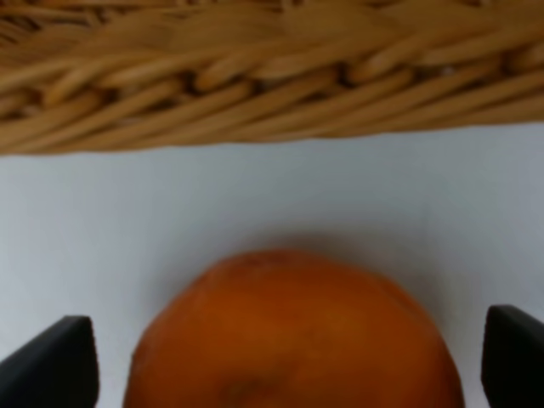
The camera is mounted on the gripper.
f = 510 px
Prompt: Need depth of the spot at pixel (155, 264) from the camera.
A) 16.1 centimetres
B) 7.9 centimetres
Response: A

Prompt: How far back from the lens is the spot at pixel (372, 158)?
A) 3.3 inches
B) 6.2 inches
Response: B

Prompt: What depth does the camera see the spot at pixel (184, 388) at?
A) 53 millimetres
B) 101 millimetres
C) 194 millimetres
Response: B

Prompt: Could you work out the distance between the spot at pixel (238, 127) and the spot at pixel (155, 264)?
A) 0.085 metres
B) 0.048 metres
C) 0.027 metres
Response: A

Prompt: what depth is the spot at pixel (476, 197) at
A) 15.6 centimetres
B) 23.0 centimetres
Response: A

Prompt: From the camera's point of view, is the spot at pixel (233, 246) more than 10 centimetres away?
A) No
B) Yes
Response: B

